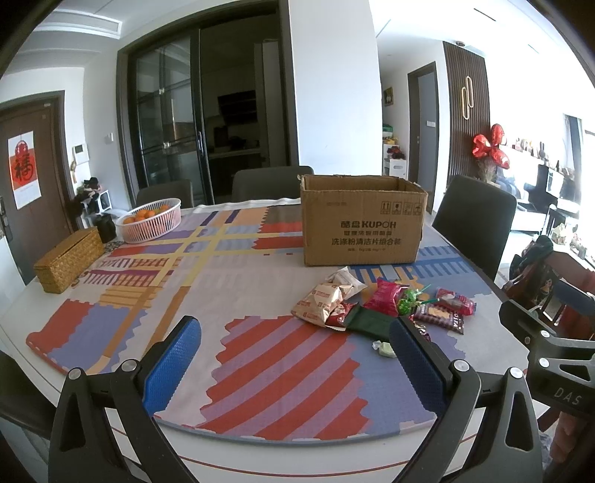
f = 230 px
Operator: Depth-wise, point <236, 126> or point <205, 223>: which comes first?
Robot: point <205, 223>
Operator: Depth-wise, point <99, 280> or point <147, 302>: which comes first?
Robot: point <147, 302>
Operator: Depth-wise, point <397, 135> or point <242, 353>: which comes first?
Robot: point <242, 353>
